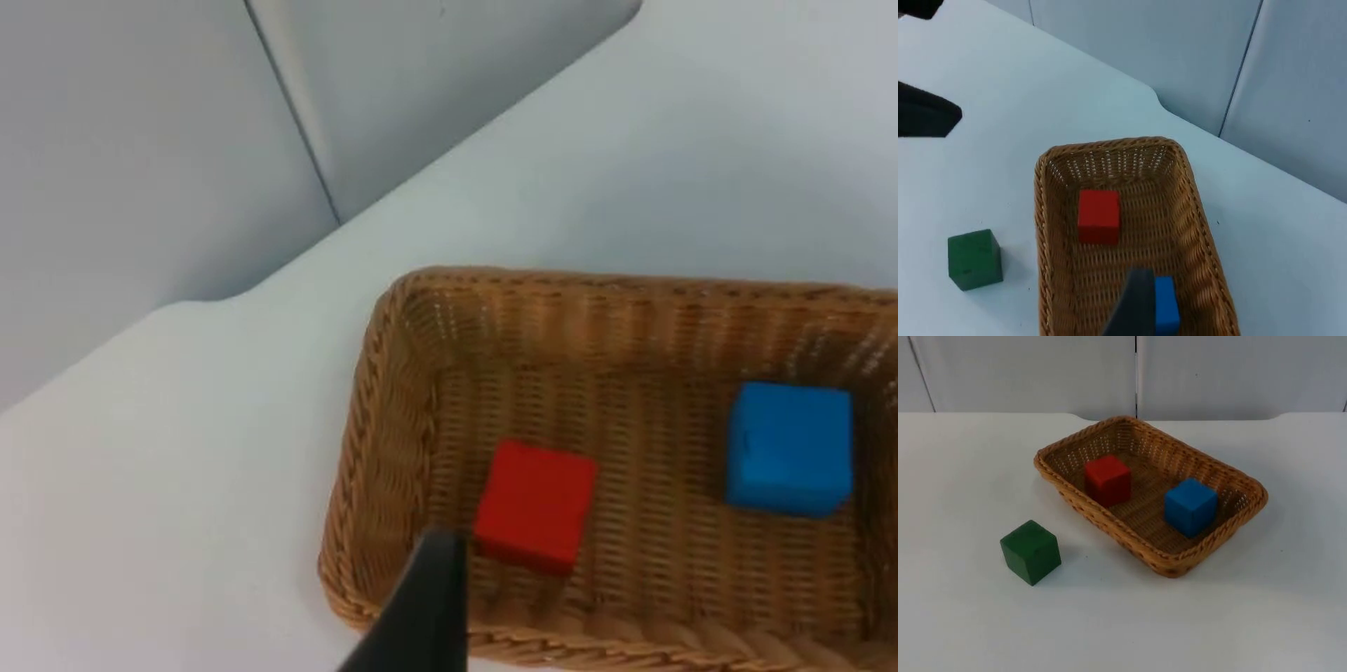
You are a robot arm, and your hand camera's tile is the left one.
[request] need width of the red cube at <535, 503>
In mm, please. Return JSON.
[reply] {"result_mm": 49}
[request] From the camera, how far is the red cube at <535, 503> in mm? Return JSON.
[reply] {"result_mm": 408}
